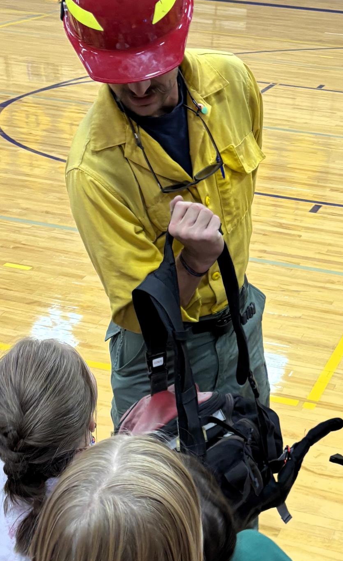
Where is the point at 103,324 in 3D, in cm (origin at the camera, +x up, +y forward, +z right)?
(-22, 443, -34)

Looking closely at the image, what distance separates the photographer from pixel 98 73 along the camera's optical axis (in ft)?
6.26

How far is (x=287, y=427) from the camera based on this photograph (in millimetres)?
3696

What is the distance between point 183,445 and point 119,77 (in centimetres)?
79

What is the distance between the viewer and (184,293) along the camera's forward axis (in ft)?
6.38

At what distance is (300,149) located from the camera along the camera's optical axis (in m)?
6.86

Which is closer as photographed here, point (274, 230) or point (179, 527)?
point (179, 527)

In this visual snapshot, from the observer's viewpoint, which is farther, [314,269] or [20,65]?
[20,65]

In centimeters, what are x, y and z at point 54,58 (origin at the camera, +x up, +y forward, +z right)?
(227, 919, -120)

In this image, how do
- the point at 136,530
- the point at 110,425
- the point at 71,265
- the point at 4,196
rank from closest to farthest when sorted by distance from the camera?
the point at 136,530 → the point at 110,425 → the point at 71,265 → the point at 4,196

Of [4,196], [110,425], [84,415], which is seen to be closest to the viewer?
[84,415]

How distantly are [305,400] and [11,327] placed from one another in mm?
1473

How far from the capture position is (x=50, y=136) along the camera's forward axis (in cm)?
711

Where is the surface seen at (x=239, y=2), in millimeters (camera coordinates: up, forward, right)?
(3712, 12093, 901)

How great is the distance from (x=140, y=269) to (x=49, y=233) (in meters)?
3.54

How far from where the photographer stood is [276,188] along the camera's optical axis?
243 inches

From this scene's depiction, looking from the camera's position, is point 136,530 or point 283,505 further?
point 283,505

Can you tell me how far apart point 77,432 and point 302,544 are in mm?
1666

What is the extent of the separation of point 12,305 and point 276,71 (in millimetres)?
5218

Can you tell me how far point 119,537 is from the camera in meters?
1.16

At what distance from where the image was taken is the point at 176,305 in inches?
68.6

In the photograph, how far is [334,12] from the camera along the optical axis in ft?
38.5

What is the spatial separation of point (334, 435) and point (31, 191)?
3.14m
